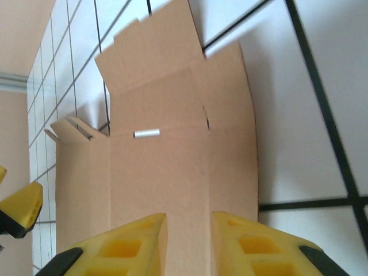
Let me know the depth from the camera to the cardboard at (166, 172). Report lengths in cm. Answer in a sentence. In camera coordinates, the cardboard at (166, 172) has a depth of 17 cm.
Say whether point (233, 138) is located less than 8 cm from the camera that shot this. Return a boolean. false
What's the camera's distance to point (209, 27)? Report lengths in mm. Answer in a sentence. From the lens, point (209, 27) is about 142 mm away.
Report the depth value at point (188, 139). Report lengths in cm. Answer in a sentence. From the lens, point (188, 139) is about 15 cm away.
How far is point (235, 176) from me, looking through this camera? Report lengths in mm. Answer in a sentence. Point (235, 176) appears at a camera distance of 125 mm.
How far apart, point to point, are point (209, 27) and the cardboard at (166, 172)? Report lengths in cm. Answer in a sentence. The cardboard at (166, 172) lies at a distance from point (209, 27) of about 10 cm.
